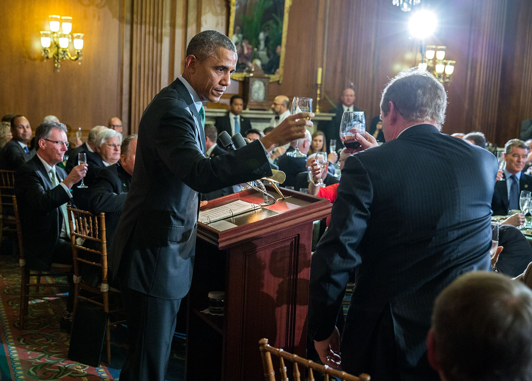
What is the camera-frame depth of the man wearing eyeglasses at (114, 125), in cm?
745.3
